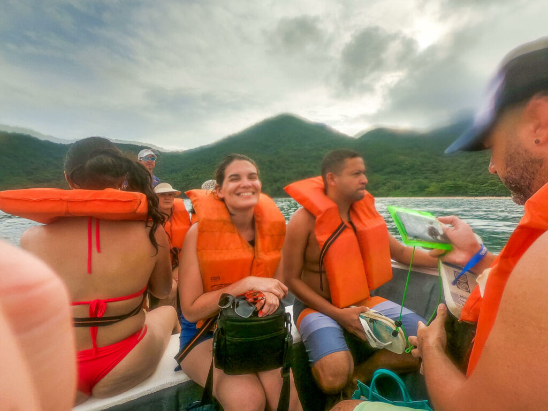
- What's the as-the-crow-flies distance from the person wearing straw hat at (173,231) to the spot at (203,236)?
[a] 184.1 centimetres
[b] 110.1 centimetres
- b
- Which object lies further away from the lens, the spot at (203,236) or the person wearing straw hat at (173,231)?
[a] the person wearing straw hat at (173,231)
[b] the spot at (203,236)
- a
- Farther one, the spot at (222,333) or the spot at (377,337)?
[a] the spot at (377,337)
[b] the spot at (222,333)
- a
